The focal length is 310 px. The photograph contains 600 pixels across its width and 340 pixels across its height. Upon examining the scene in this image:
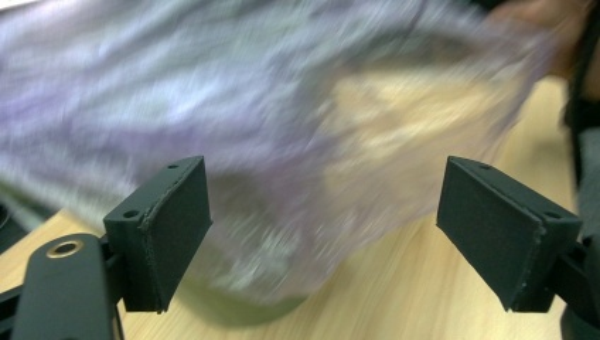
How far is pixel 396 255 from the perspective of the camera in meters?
0.29

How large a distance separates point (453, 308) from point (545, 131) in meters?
0.27

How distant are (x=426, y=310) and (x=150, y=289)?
0.24m

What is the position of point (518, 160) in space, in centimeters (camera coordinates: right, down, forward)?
(24.9, -1.1, 34.8)

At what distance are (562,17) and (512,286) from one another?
21.6 centimetres

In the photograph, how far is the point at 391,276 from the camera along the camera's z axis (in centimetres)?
27.5

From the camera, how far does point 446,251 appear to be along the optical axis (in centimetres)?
28.3

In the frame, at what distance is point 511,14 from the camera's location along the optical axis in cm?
18.4

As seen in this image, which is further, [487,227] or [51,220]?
[51,220]

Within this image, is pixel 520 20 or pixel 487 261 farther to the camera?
pixel 520 20

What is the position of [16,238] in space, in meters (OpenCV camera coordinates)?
(-1.351, 0.326, 1.452)

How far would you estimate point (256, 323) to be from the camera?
26.4cm

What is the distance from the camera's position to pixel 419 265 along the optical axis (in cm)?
27.8

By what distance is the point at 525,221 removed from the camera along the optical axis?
6.7 centimetres

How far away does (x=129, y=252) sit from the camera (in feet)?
0.22

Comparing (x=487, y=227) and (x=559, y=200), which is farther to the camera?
(x=559, y=200)

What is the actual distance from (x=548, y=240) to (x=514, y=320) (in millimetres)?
222

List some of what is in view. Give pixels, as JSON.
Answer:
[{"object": "bag", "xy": [283, 128]}]
